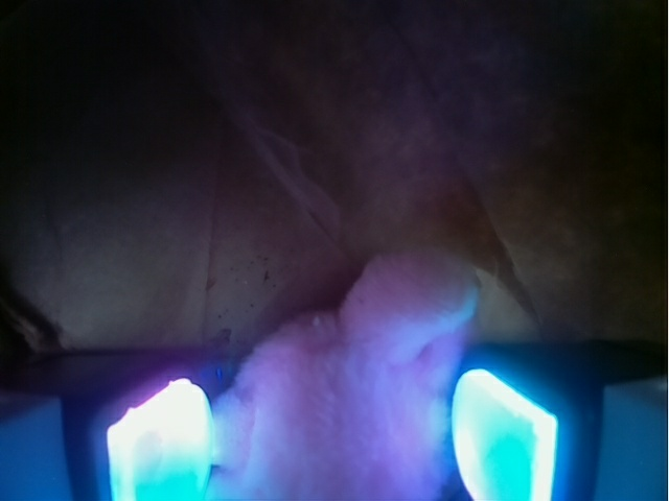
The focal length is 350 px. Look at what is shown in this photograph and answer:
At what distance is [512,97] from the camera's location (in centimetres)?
7.9

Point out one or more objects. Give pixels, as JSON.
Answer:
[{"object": "pink bunny", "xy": [355, 387]}]

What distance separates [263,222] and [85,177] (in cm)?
4.9

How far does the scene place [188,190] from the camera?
3.53 inches

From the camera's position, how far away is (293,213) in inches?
3.63

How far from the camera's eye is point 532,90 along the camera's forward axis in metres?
0.079

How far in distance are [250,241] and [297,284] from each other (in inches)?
0.67

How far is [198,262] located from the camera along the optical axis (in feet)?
0.301

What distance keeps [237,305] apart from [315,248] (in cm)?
2.6

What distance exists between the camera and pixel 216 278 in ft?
0.303

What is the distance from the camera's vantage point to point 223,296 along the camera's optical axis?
0.304 feet

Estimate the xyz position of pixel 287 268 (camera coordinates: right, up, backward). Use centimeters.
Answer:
(-0.8, -0.4, -9.3)

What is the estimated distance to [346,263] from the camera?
0.305ft

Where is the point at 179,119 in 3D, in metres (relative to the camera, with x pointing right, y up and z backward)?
(-0.036, 0.035, -0.088)
